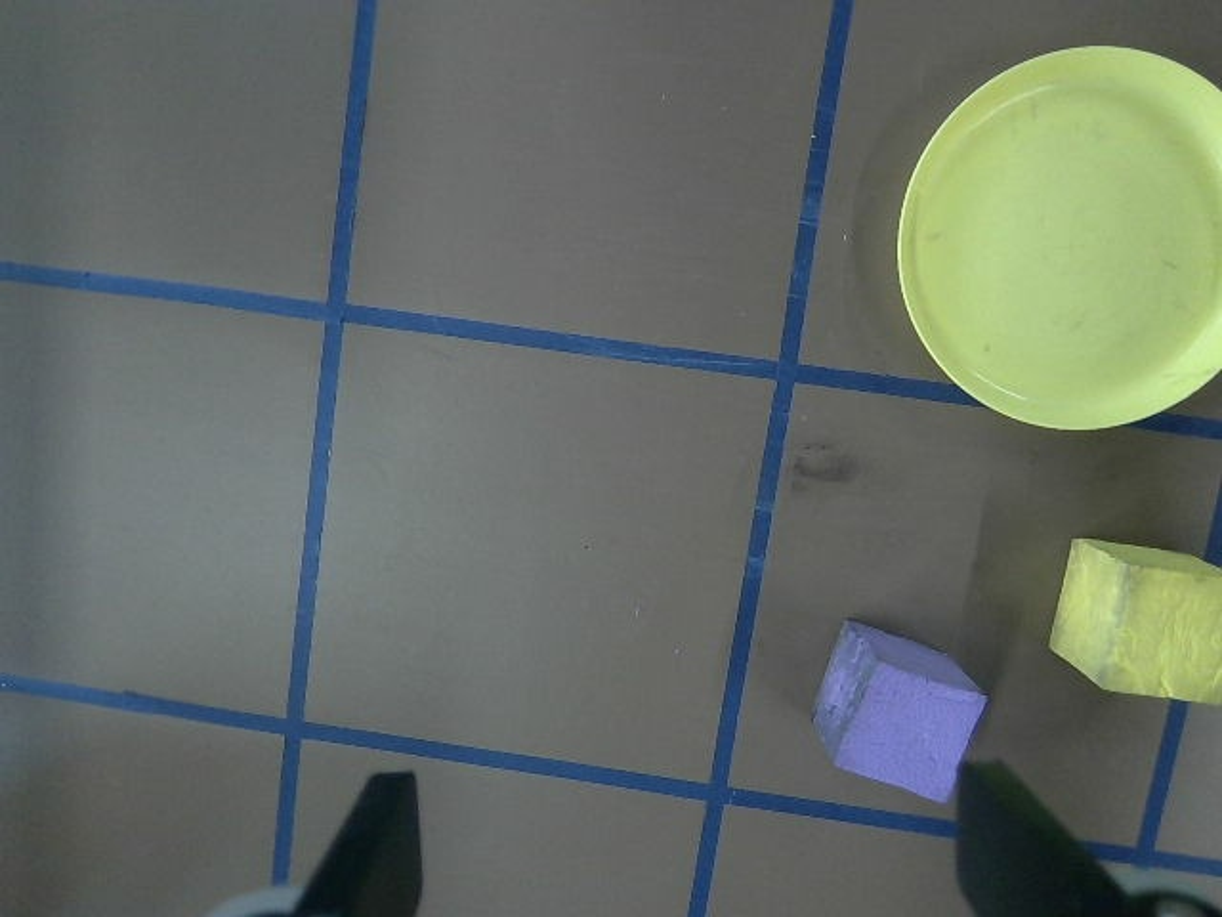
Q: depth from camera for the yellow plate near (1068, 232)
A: 44.6 centimetres.
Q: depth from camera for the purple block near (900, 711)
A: 41.9 centimetres.
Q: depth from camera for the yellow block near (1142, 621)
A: 41.2 centimetres.
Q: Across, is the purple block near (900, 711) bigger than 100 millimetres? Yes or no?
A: No.
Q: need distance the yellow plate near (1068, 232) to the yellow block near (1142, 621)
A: 19.5 centimetres.
